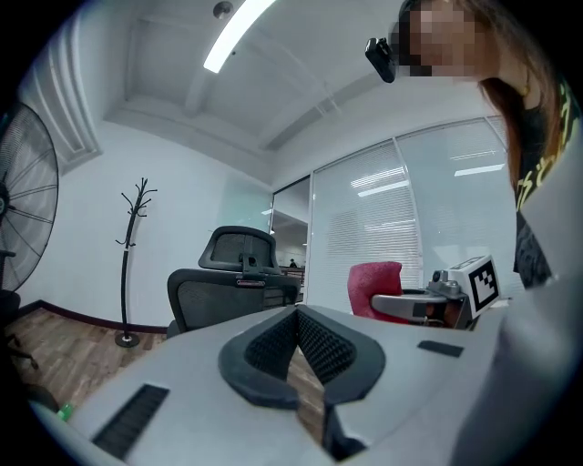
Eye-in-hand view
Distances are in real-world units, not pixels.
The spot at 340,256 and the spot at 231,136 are two hundred sixty-eight centimetres apart.
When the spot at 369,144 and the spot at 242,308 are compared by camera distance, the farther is the spot at 369,144.
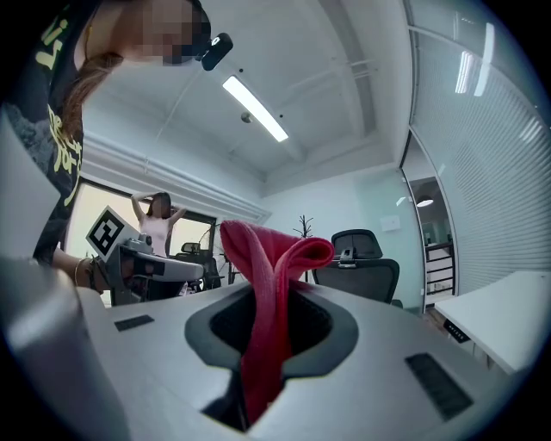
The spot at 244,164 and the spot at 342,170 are two hundred twenty-eight centimetres apart.
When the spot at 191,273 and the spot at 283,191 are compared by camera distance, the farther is the spot at 283,191.
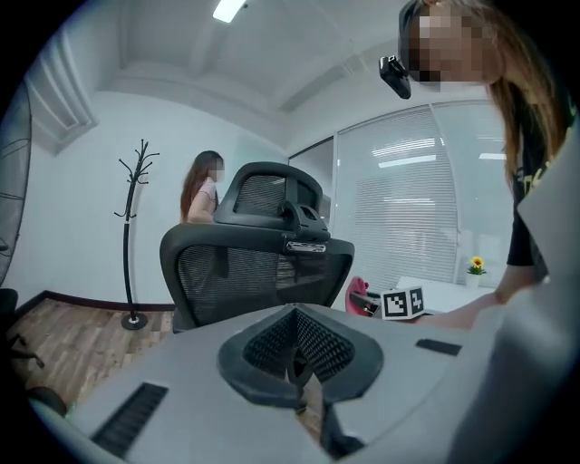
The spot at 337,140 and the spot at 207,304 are one hundred eighty-nine centimetres apart.
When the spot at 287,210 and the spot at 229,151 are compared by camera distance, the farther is the spot at 229,151.
